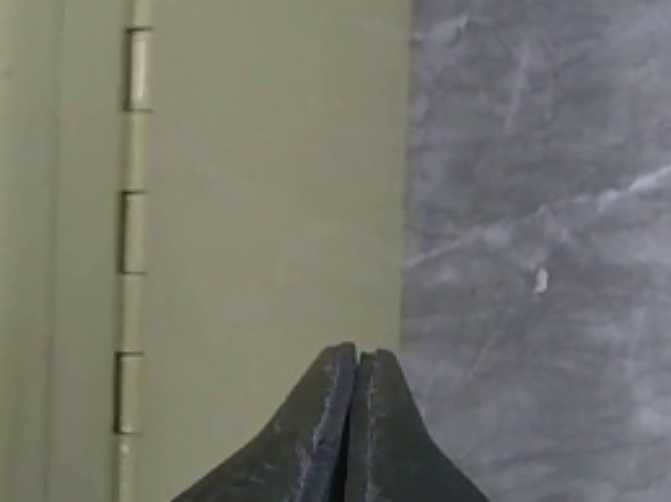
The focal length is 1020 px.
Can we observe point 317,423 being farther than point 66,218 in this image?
No

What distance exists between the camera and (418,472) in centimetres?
9.5

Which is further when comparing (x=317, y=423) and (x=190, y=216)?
(x=190, y=216)

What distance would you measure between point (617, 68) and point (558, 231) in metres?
0.052

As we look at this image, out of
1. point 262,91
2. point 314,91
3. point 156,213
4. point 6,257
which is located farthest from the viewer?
point 314,91

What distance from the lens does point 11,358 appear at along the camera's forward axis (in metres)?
0.150

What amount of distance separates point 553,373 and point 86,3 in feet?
0.649

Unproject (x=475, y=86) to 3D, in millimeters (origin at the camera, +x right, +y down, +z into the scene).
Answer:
(44, -51, 315)

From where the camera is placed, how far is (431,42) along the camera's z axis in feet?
1.046

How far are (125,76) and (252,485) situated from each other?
95mm

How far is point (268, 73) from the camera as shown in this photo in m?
0.216

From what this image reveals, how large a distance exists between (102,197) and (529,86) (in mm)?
179

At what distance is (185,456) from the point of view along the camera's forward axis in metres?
0.181

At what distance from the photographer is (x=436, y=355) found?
0.321 metres

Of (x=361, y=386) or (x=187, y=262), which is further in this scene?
(x=187, y=262)

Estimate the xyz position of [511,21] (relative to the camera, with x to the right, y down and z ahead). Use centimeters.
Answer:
(5.4, -7.1, 31.1)

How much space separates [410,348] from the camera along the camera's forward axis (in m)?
0.323

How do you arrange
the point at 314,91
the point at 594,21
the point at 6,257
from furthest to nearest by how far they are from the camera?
the point at 594,21 → the point at 314,91 → the point at 6,257

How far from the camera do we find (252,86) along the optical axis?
0.685 feet

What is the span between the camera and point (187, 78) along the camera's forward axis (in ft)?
0.609

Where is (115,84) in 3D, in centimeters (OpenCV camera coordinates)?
(-3.6, -2.7, 16.7)

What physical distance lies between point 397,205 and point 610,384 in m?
0.084

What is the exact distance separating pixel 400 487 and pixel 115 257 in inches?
3.55
